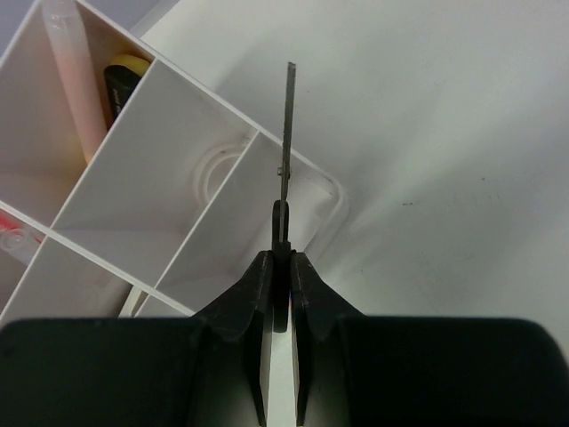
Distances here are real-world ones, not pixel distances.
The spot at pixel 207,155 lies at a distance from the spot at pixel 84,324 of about 195 millimetres.
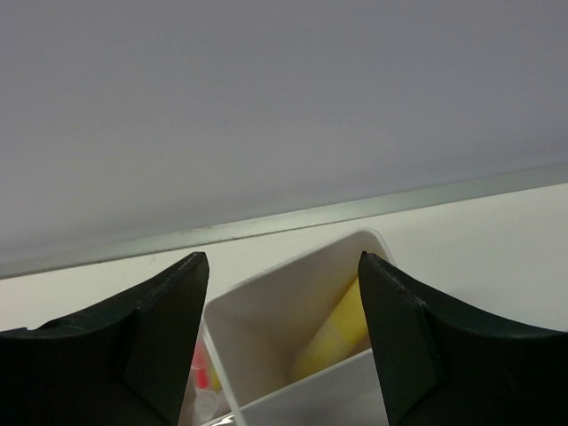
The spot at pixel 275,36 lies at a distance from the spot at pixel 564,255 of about 257 millimetres.
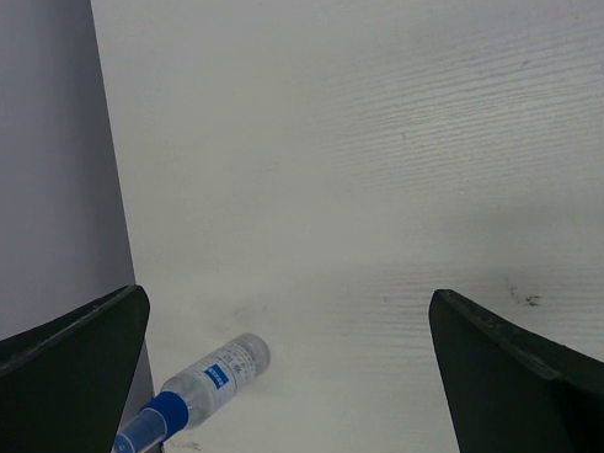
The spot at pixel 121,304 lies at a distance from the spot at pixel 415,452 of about 248 millimetres.
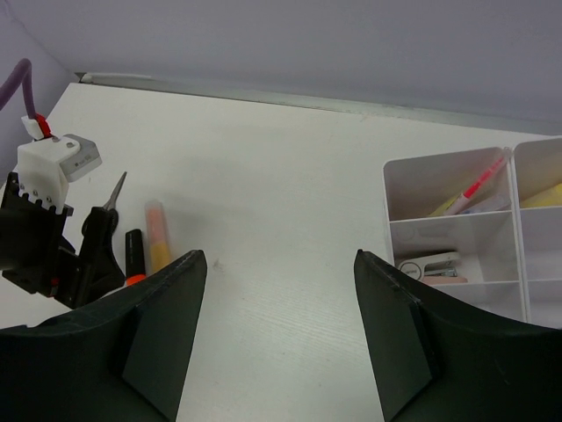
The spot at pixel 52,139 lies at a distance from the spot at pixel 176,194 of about 202 millimetres.
